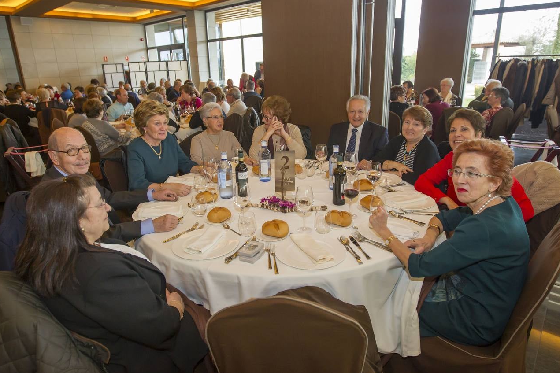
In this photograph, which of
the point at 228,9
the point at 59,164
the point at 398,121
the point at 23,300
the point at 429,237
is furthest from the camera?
the point at 228,9

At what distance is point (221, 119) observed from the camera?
337cm

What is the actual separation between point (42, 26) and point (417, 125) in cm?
1619

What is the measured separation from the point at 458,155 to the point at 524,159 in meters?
6.05

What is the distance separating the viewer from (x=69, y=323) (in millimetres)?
1196

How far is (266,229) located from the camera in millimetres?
1742

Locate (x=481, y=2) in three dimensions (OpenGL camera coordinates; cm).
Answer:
(459, 419, -755)

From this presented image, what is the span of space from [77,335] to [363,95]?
3.36m

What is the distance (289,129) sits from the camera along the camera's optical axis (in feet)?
11.7

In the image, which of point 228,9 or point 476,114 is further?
point 228,9

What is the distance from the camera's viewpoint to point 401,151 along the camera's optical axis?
3.11 metres

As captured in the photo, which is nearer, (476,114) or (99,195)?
(99,195)

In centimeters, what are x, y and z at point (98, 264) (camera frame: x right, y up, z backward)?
(-63, -27, -116)

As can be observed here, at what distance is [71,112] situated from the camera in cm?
791

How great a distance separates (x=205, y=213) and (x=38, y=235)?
1017mm

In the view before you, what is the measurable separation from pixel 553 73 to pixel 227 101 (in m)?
6.76

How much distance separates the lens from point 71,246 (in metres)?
1.15

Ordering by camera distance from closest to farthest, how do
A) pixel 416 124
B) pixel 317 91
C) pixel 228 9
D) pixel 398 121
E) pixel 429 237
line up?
pixel 429 237
pixel 416 124
pixel 317 91
pixel 398 121
pixel 228 9

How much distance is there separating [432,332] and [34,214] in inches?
68.4

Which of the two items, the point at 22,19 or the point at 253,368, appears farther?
the point at 22,19

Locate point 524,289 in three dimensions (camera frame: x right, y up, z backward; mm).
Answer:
(1027, -433, -1409)

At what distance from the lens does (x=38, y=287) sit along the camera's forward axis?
110cm

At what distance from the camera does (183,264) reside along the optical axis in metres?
1.58
